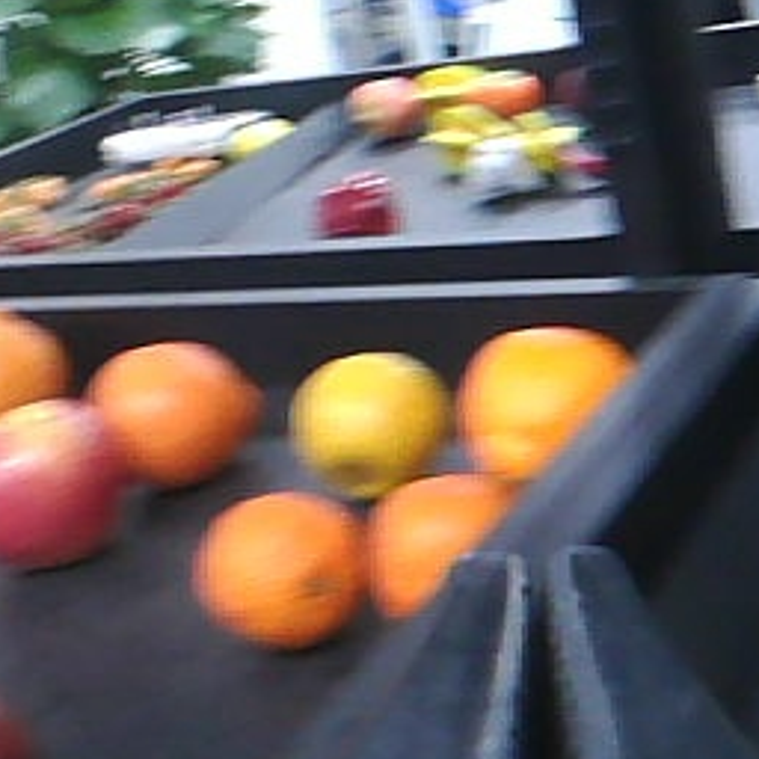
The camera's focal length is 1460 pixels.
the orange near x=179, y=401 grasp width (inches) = 3.6
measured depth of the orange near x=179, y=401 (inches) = 35.2
